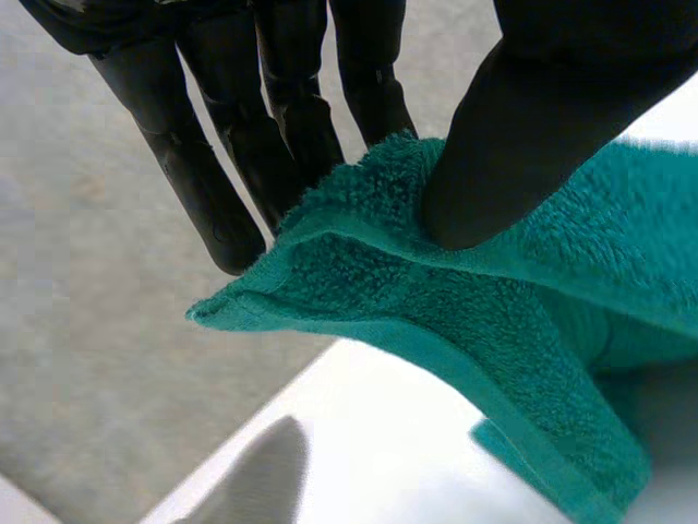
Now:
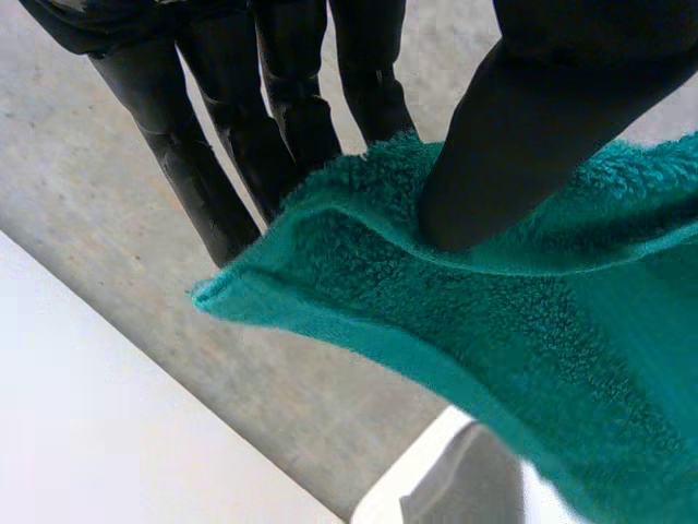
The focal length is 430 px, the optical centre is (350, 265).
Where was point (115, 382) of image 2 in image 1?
out of view
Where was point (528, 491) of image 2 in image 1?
[302, 507]
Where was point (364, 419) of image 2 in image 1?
[151, 427]
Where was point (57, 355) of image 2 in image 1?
out of view
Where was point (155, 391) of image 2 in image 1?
out of view
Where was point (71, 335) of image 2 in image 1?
out of view
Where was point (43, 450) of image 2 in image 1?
out of view
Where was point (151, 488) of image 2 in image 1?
out of view
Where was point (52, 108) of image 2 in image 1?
out of view
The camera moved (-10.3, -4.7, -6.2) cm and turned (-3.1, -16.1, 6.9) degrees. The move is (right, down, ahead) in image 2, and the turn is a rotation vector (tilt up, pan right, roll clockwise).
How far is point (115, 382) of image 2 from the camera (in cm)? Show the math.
Match in image 1: out of view, so can't triangulate
Estimated depth ≈ 63.6 cm
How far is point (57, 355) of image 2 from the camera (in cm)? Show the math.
Match in image 1: out of view, so can't triangulate
Estimated depth ≈ 63.3 cm
